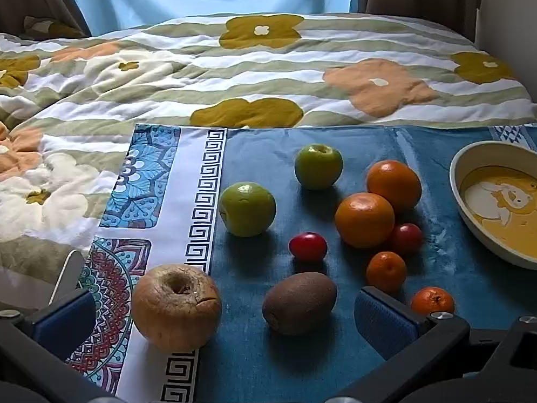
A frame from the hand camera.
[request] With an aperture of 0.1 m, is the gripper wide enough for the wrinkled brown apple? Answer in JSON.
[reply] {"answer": true}
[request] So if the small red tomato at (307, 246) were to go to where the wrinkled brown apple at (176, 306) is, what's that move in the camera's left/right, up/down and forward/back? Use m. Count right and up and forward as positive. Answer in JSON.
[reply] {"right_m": -0.110, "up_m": -0.034, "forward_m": -0.079}
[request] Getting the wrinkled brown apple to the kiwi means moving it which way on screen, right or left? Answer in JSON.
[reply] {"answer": "right"}
